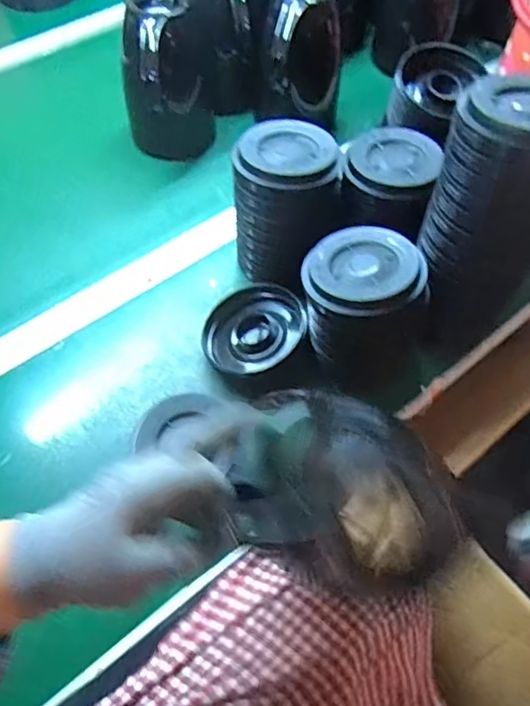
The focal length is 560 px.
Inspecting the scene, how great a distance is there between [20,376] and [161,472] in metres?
0.39

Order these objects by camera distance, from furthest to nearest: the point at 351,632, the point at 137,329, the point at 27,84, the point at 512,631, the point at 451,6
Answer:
the point at 27,84 > the point at 451,6 > the point at 137,329 > the point at 512,631 > the point at 351,632

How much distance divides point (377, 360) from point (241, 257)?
0.743 ft

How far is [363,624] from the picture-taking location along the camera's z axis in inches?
17.92

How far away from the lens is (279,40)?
0.72m

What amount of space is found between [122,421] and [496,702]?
49.9 centimetres

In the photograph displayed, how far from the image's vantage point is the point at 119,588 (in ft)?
0.99

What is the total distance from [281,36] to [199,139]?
7.63 inches

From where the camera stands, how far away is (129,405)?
63.5 cm

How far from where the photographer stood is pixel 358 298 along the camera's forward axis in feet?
1.81

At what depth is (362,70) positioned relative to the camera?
0.99 meters

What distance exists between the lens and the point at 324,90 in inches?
33.01

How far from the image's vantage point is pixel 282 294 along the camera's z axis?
680mm

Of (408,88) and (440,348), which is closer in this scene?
(440,348)

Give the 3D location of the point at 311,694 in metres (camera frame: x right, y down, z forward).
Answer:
(0.035, 0.263, 0.428)

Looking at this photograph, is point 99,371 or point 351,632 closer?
point 351,632

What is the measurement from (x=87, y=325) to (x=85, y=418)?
127mm

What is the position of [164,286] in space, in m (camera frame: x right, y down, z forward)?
(-0.131, -0.086, 0.727)

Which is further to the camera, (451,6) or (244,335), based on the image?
(451,6)

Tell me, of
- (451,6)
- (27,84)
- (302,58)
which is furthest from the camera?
(27,84)

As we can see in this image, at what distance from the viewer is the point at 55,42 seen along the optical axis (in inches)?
40.03

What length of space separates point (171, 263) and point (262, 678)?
50.0 cm

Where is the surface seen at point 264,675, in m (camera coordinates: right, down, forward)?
(0.000, 0.250, 0.431)
